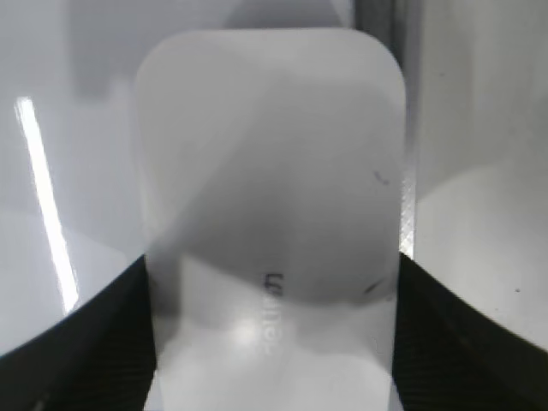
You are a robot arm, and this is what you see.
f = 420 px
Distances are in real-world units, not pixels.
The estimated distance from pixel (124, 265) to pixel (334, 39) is 4 inches.
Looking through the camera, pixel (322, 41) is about 4 inches away.
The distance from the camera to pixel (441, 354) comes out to 3 inches.
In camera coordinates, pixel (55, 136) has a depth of 5 inches.
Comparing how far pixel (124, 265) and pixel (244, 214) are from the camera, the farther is pixel (124, 265).
